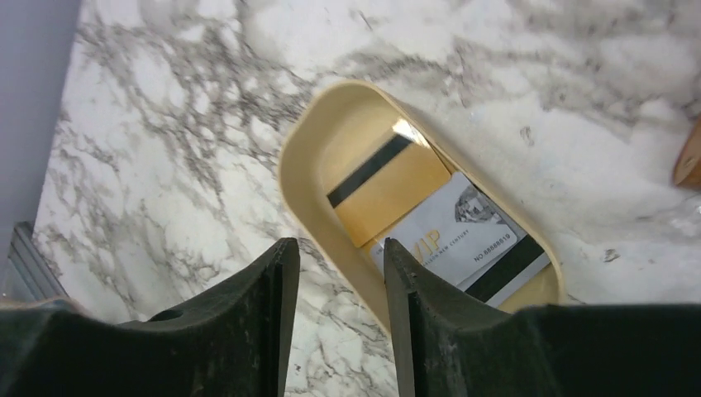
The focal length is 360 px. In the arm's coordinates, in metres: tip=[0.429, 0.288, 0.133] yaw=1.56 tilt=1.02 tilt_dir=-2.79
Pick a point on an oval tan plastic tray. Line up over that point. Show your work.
Oval tan plastic tray: at (351, 115)
Where the gripper would land: (419, 235)
Error right in the image ~ -0.049 m
Error up in the image ~ 0.086 m
Image right, in the arm's axes = (cos(yaw), sin(yaw)) = (cos(1.56), sin(1.56)) = (0.011, 1.000)
Image up, in the arm's axes = (-sin(yaw), cos(yaw)) = (-1.000, 0.011)
Move = error right * image right + error up * image up = -0.049 * (0.011, 1.000) + 0.086 * (-1.000, 0.011) = (-0.087, -0.048) m
Goal = tip + move = (0.429, 0.288) + (-0.087, -0.048) = (0.342, 0.240) m
Distance to move = sqrt((-0.087)**2 + (-0.048)**2) = 0.099 m
Already lined up (within 0.02 m)? 0.099 >= 0.02, so no
